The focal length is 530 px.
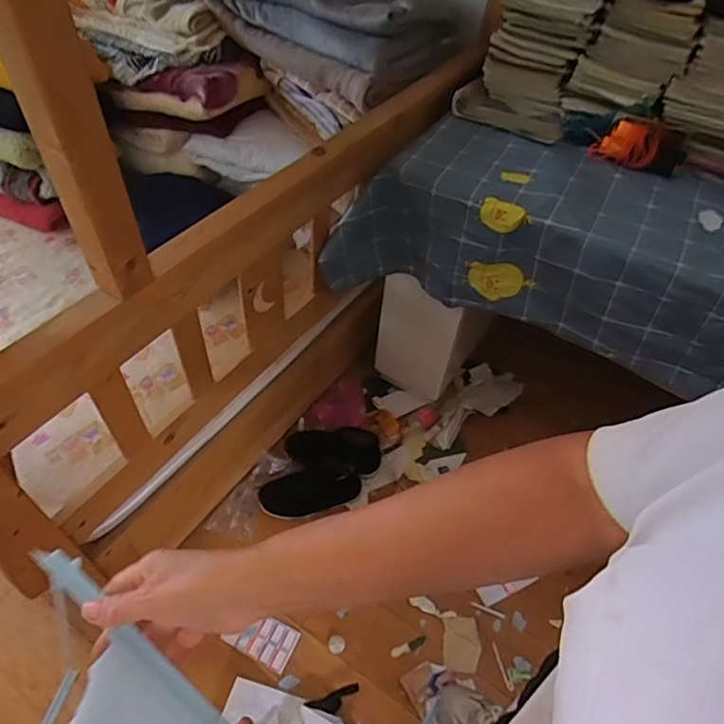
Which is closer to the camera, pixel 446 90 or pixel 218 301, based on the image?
pixel 446 90

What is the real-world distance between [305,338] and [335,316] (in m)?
0.098

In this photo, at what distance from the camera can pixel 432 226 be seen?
3.724 feet

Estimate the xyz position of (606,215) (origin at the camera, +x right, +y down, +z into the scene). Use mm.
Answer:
(466, -279, 1017)

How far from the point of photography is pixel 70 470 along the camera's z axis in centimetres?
112.4

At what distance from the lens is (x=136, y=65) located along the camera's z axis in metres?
1.549

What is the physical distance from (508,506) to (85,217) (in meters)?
0.601

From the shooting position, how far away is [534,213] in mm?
1018

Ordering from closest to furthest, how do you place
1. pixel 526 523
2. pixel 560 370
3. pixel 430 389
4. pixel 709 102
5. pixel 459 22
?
pixel 526 523, pixel 709 102, pixel 459 22, pixel 430 389, pixel 560 370

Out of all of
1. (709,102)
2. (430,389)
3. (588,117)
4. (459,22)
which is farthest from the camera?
(430,389)

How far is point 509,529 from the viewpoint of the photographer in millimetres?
311

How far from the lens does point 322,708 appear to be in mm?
1116

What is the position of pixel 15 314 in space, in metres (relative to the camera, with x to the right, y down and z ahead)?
(-0.895, -0.124, 1.377)

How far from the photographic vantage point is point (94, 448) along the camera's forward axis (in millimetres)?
1147

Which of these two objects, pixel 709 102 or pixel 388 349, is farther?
pixel 388 349

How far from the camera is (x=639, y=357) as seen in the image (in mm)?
1074

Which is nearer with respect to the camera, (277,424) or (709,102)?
(709,102)

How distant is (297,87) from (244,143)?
207mm

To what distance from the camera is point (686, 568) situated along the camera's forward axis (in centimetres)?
21.2

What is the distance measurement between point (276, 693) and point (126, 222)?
999 mm

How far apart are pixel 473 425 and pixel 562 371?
1.953ft

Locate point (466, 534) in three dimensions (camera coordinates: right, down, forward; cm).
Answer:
(6.3, 10.3, 31.9)

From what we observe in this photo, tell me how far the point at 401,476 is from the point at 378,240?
2.240 feet
